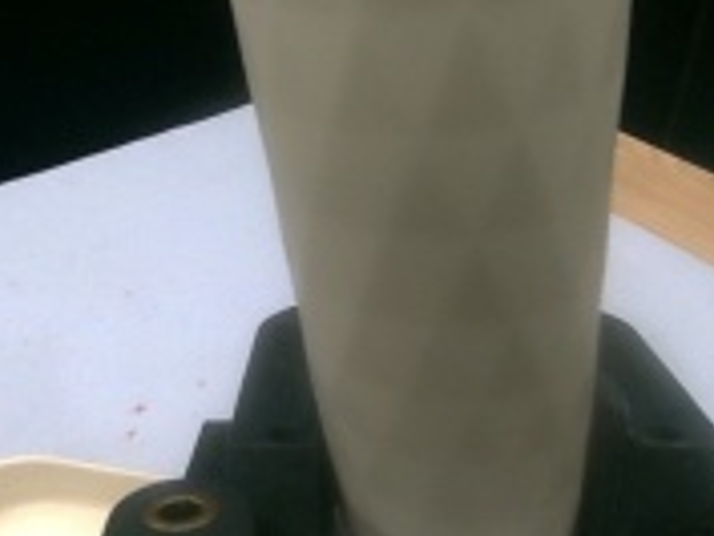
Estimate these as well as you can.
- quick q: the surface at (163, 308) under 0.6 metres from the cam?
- Yes
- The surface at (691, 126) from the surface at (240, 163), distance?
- About 107 centimetres.
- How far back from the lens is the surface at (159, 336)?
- Its depth is about 34 centimetres.
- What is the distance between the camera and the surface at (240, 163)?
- The camera is 45 centimetres from the surface at (240, 163).
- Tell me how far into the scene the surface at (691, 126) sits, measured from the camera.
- I'd say 134 centimetres.
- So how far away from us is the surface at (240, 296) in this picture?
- Its depth is about 36 centimetres.
